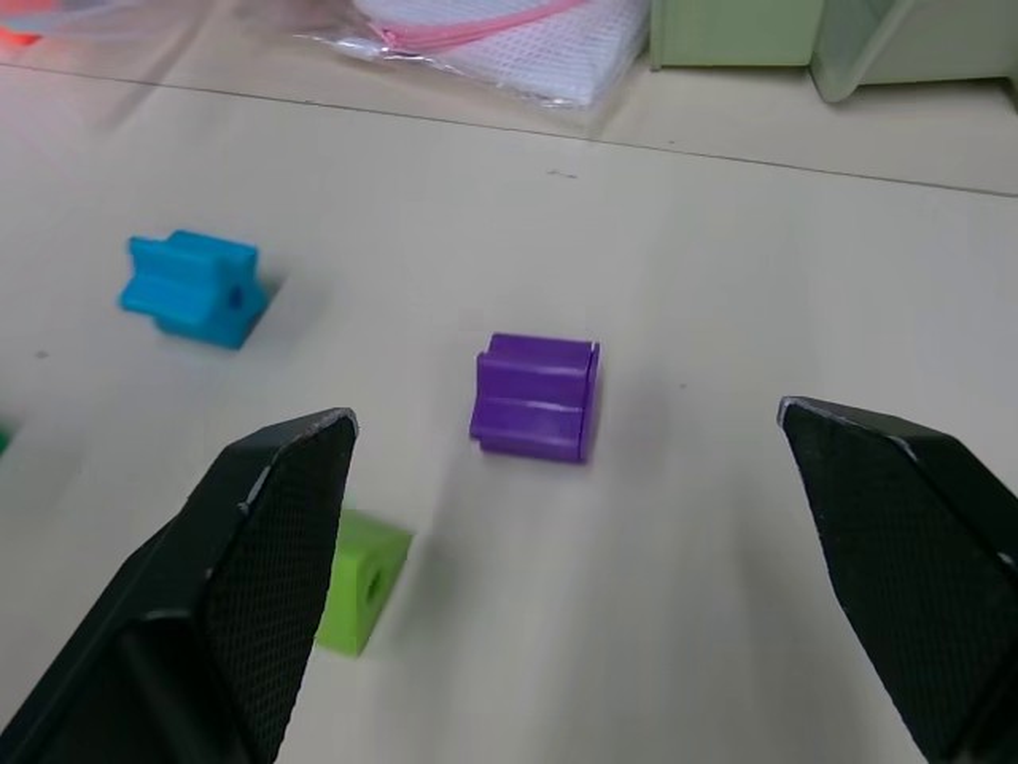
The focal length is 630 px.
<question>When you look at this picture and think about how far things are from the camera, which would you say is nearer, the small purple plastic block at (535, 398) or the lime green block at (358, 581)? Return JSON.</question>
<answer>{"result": "lime green block"}</answer>
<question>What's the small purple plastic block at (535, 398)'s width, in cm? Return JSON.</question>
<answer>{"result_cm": 3.1}</answer>
